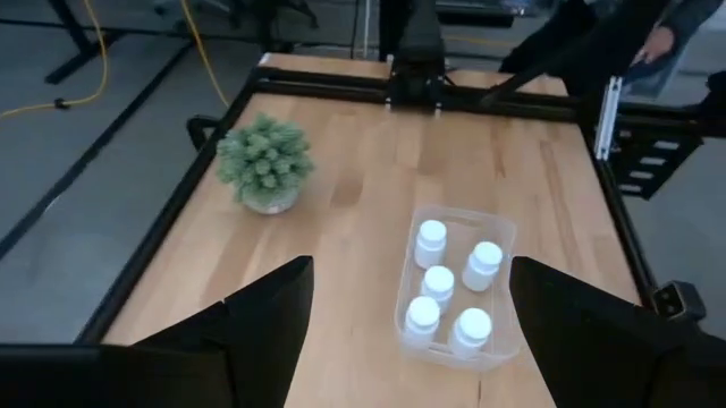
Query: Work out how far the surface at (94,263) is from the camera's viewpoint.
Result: The depth is 1601 mm.
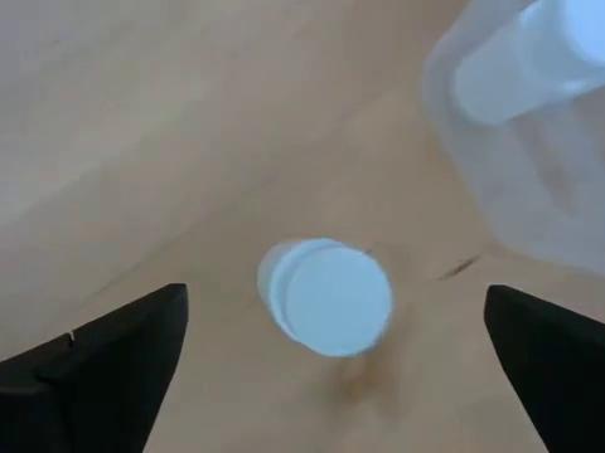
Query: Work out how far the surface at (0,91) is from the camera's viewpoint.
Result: The depth is 180 mm.
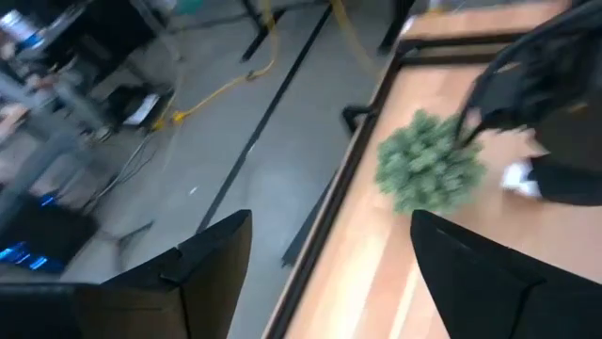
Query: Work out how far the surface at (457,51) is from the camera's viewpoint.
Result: The depth is 641 mm.
